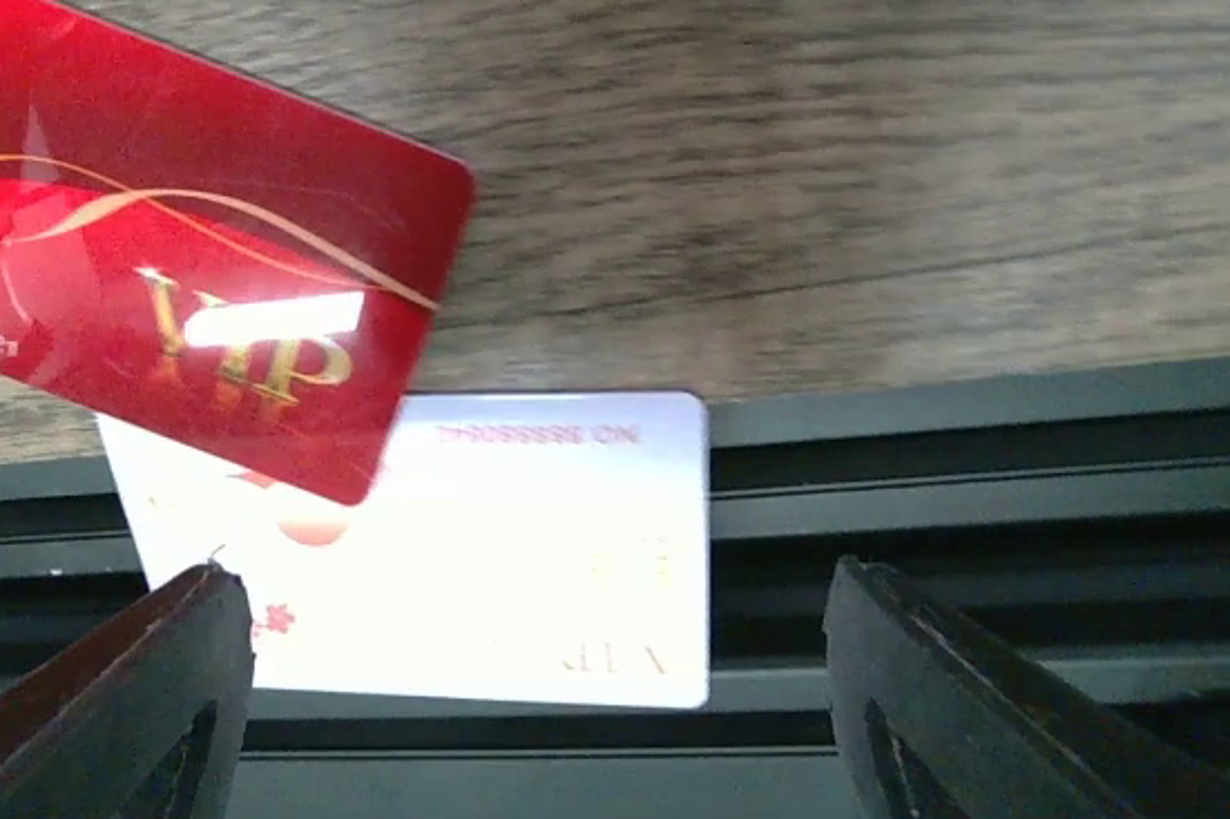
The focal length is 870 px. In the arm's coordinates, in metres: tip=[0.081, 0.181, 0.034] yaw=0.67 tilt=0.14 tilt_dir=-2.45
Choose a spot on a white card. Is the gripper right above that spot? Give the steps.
White card: at (521, 559)
Going straight down, the gripper lands at: (564, 478)
Offset right in the picture ~ -0.006 m
Offset up in the picture ~ -0.014 m
Picture right, in the arm's axes = (cos(yaw), sin(yaw)) = (cos(0.67), sin(0.67)) = (0.784, 0.621)
Picture up, in the arm's axes = (-sin(yaw), cos(yaw)) = (-0.621, 0.784)
Move = offset right * picture right + offset up * picture up = -0.006 * (0.784, 0.621) + (-0.014) * (-0.621, 0.784) = (0.004, -0.015) m
New position = tip + move = (0.081, 0.181) + (0.004, -0.015) = (0.085, 0.166) m
Distance to move = sqrt(0.004**2 + (-0.015)**2) = 0.016 m
Lined up (within 0.02 m)? 0.016 < 0.02, so yes
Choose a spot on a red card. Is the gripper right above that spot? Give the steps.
Red card: at (70, 204)
Going straight down, the gripper lands at: (564, 478)
Offset right in the picture ~ -0.063 m
Offset up in the picture ~ 0.036 m
Picture right, in the arm's axes = (cos(yaw), sin(yaw)) = (cos(0.67), sin(0.67)) = (0.784, 0.621)
Picture up, in the arm's axes = (-sin(yaw), cos(yaw)) = (-0.621, 0.784)
Move = offset right * picture right + offset up * picture up = -0.063 * (0.784, 0.621) + 0.036 * (-0.621, 0.784) = (-0.072, -0.011) m
New position = tip + move = (0.081, 0.181) + (-0.072, -0.011) = (0.009, 0.170) m
Distance to move = sqrt((-0.072)**2 + (-0.011)**2) = 0.073 m
Lined up (within 0.02 m)? 0.073 >= 0.02, so no
